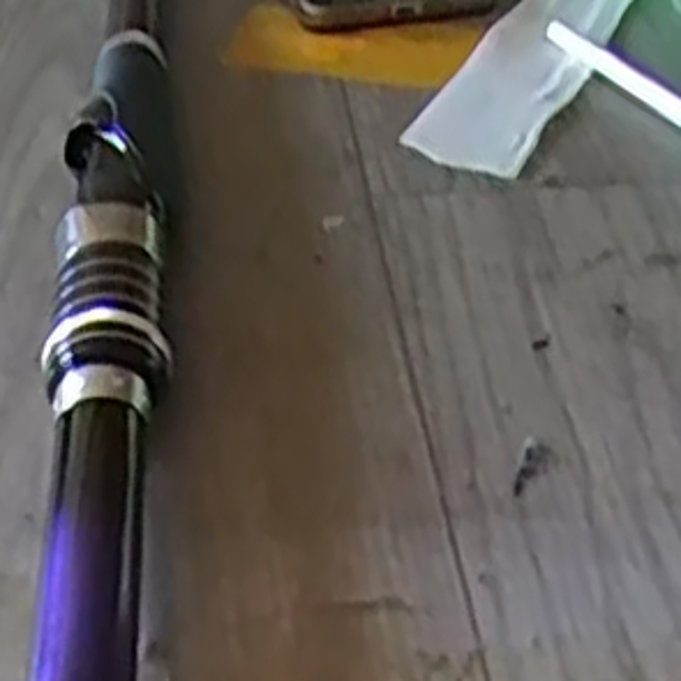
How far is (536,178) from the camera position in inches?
16.68

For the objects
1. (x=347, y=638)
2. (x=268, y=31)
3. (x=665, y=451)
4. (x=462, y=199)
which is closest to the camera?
(x=347, y=638)

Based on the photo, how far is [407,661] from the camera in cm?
28.0

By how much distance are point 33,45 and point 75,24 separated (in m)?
0.02

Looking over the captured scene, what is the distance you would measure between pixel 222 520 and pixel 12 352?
0.08 meters

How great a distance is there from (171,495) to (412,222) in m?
0.13

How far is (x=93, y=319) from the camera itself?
0.32 metres

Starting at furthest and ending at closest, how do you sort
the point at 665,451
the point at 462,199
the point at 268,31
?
the point at 268,31
the point at 462,199
the point at 665,451

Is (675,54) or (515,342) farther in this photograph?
(675,54)

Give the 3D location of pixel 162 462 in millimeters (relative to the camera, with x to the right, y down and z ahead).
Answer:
(-40, 27, 317)

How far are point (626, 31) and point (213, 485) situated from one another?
11.78 inches

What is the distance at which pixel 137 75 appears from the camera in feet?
1.41

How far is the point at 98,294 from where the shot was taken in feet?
1.08

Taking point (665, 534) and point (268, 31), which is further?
point (268, 31)

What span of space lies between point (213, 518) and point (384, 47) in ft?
0.76

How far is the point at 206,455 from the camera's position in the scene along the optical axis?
0.32 m

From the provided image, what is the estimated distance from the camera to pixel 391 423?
335 mm

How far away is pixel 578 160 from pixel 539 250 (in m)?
0.05

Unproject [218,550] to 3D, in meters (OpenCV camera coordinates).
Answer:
(-0.026, 0.045, 0.303)

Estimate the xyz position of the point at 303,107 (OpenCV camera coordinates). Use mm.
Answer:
(-12, -77, 458)

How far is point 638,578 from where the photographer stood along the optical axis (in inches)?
11.73

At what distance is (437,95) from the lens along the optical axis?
1.499ft

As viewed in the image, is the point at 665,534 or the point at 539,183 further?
the point at 539,183
